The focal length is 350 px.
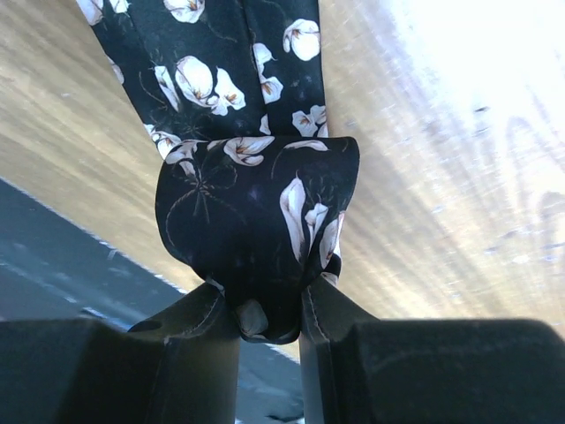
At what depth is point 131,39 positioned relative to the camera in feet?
0.353

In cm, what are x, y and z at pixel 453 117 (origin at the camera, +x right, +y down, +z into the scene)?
(6.2, -3.6, 12.6)

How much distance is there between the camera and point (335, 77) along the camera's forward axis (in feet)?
0.391

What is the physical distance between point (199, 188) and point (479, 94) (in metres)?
0.102

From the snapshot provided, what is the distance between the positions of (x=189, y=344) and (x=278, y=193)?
44 mm

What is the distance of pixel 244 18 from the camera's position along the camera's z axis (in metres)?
0.103

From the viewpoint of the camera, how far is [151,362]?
47 mm

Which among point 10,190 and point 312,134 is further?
point 10,190

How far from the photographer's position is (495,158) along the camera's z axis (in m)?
0.137

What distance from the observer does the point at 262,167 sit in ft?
0.306

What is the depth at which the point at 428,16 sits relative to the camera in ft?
0.346

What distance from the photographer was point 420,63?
11.5cm

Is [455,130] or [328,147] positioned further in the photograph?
[455,130]

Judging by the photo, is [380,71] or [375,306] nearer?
[380,71]

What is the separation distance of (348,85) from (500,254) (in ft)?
0.393

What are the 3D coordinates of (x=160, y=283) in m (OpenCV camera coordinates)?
(-0.073, 0.041, 0.204)

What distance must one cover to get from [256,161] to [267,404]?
0.285 m
